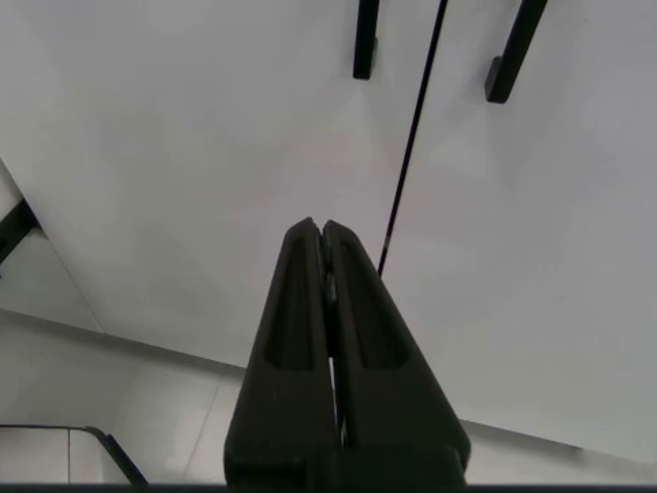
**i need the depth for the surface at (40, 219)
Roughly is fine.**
49 cm

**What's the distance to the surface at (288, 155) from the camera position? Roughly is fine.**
36 cm

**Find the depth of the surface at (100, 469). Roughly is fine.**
44 cm

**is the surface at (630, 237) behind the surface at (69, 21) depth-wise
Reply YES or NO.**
YES

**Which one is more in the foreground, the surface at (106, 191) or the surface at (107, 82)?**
The surface at (107, 82)

